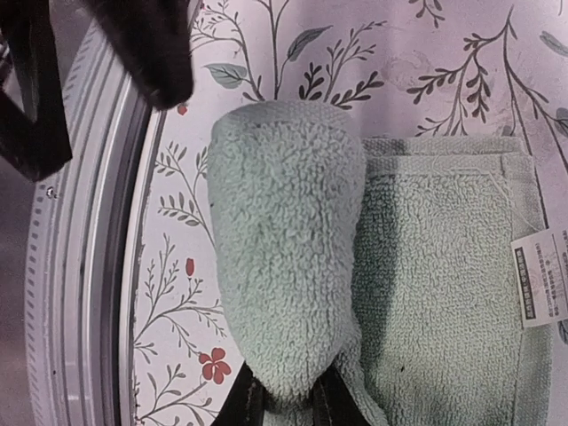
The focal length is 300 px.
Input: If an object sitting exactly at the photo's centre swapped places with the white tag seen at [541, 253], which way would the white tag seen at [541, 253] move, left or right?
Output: Left.
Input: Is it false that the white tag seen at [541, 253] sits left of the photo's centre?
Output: Yes.
